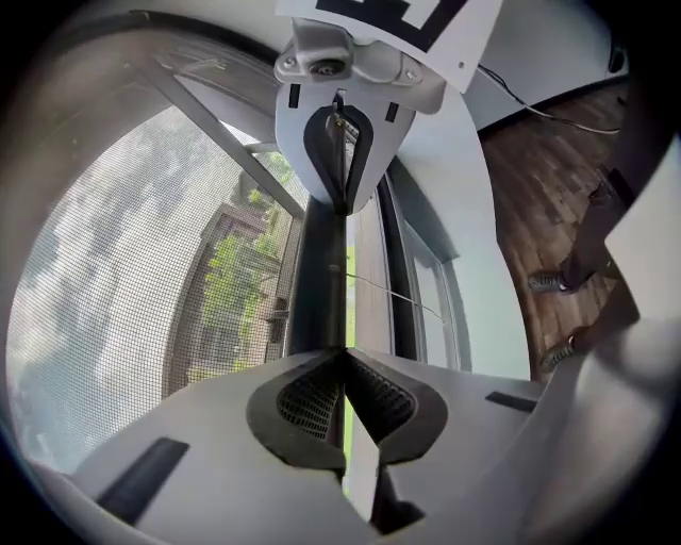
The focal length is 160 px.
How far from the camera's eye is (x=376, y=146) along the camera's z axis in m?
0.097

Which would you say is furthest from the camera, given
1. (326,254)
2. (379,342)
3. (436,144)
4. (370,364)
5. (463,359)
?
(463,359)

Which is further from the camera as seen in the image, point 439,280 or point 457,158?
point 439,280

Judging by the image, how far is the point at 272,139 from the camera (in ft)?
1.101

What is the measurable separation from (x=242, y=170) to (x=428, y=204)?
0.642 m

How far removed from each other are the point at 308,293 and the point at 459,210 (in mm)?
699

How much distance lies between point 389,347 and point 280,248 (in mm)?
414

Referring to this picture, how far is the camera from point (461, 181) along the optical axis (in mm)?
423

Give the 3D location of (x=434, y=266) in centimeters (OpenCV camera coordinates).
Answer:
(57.8, -2.5, 89.6)

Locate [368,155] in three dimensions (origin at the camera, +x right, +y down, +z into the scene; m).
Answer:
(0.021, -0.085, 0.103)

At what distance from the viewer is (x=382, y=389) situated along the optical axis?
0.211 ft

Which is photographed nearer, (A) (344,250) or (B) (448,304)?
(A) (344,250)

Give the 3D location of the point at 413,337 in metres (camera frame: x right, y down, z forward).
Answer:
(0.094, 0.086, 0.185)

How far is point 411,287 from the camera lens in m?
0.216

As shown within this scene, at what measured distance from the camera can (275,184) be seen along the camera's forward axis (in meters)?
0.455

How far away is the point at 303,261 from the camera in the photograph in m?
0.131

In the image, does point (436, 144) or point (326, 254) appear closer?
point (326, 254)

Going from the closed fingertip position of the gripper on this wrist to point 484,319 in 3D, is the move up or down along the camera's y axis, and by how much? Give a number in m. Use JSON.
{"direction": "down", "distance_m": 0.200}

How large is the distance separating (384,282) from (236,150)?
505 mm

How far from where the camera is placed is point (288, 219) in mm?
524

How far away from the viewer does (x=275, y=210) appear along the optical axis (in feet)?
1.574

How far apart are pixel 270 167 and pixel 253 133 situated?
11.1cm

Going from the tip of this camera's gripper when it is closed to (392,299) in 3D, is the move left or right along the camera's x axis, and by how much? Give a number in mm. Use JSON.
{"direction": "right", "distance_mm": 65}

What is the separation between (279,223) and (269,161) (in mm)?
192

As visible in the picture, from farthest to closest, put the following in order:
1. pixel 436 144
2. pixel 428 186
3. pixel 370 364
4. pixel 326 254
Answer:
pixel 428 186 > pixel 436 144 > pixel 326 254 > pixel 370 364

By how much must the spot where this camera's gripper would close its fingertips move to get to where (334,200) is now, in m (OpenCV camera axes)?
(-0.013, -0.117, 0.028)

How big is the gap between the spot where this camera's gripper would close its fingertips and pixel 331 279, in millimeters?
53
